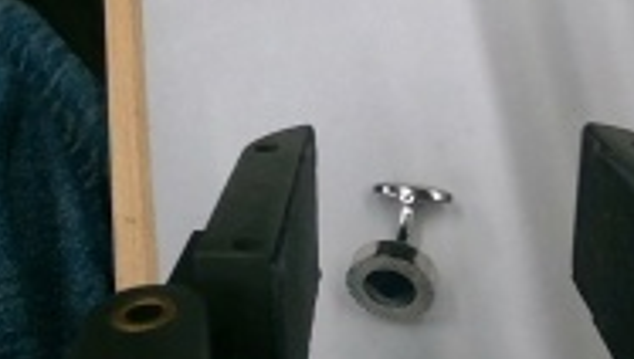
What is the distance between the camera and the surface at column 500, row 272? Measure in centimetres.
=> ~15.5 centimetres.
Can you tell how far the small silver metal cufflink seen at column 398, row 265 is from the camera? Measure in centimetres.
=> ~14.6 centimetres.
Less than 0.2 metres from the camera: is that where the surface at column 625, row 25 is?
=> Yep.
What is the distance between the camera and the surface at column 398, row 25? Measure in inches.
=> ~6.8 inches.
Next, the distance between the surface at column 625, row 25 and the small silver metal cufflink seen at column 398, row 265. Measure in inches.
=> ~3.1 inches.
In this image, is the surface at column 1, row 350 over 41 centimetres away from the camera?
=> Nope.
